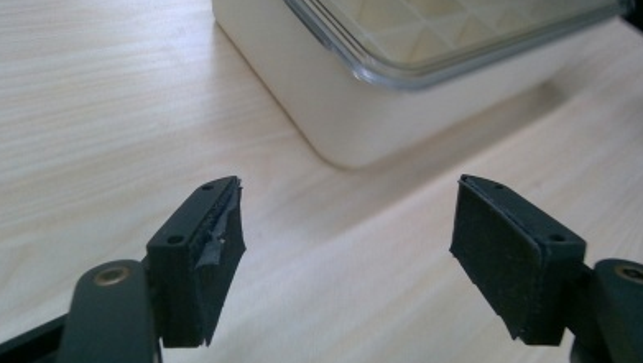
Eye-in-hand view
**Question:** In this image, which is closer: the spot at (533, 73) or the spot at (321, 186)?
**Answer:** The spot at (321, 186) is closer.

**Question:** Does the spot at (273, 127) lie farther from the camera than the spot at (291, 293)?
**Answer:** yes

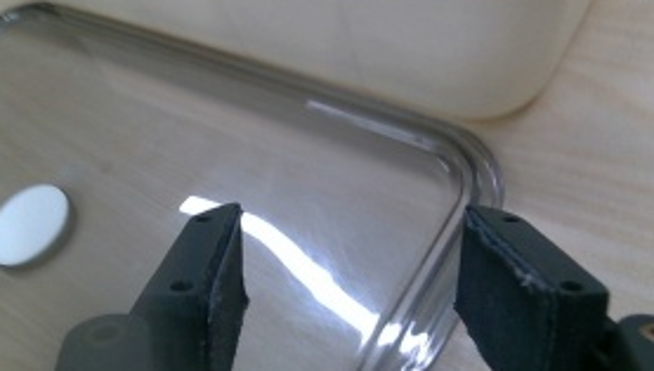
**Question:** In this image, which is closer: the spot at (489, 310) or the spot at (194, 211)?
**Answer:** The spot at (489, 310) is closer.

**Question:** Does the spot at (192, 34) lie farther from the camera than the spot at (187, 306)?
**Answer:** yes

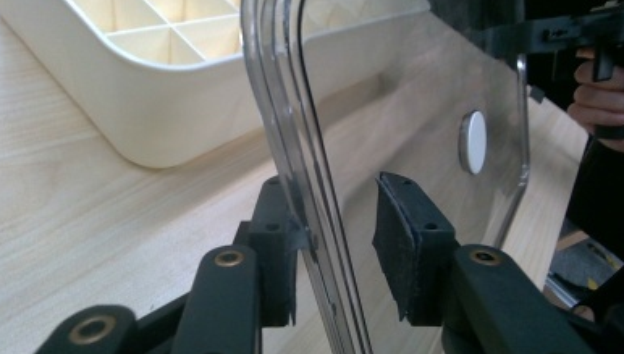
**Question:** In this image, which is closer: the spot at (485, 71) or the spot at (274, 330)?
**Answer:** The spot at (274, 330) is closer.

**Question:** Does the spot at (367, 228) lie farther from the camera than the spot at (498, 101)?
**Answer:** no

